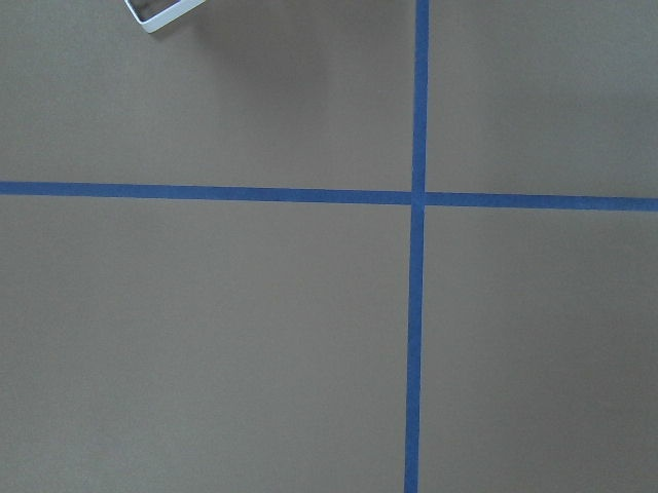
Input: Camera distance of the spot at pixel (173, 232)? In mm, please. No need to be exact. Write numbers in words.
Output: three hundred fifty-four millimetres
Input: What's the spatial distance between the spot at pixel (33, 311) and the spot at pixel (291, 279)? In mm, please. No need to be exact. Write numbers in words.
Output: one hundred ninety-four millimetres
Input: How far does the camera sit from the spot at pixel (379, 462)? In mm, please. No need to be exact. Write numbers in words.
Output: three hundred fifty millimetres
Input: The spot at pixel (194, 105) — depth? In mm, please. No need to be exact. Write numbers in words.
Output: three hundred fifty-four millimetres
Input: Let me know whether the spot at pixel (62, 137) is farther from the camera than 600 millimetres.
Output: no
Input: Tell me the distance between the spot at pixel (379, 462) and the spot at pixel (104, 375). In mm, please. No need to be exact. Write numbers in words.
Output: two hundred thirteen millimetres
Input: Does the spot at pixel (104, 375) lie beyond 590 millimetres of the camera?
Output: no
